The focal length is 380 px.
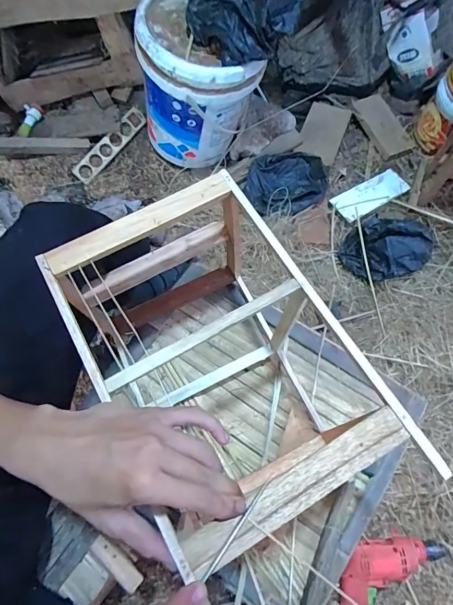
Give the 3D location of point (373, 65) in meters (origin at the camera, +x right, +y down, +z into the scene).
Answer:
(0.469, -0.756, 1.228)

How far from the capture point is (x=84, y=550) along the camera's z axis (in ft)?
1.738

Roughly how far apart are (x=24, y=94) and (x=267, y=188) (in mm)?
745

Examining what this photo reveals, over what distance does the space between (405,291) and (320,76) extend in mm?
742

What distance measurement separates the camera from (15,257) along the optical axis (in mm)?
439

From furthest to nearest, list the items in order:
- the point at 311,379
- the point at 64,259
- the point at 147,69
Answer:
the point at 147,69 > the point at 311,379 > the point at 64,259

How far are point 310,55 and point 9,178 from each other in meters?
0.996

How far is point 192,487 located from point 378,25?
1440 millimetres

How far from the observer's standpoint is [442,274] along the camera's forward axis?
3.335ft

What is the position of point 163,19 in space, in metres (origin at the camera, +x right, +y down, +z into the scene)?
(-0.138, -0.619, 0.842)

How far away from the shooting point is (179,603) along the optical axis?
0.775 ft

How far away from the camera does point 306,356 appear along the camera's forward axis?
22.58 inches

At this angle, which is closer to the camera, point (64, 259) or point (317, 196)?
point (64, 259)

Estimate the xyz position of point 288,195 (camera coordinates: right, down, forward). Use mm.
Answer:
(163, -282, 1010)

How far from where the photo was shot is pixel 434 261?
1034mm

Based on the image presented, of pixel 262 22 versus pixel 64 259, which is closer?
pixel 64 259

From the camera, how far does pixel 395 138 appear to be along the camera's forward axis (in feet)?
3.902

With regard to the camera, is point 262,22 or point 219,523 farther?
point 262,22

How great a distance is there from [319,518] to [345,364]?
0.680ft

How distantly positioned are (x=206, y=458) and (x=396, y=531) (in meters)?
0.712

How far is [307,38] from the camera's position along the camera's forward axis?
1234 mm

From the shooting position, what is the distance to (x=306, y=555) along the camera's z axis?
0.485m

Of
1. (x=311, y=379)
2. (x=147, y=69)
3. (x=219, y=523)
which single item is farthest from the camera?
(x=147, y=69)
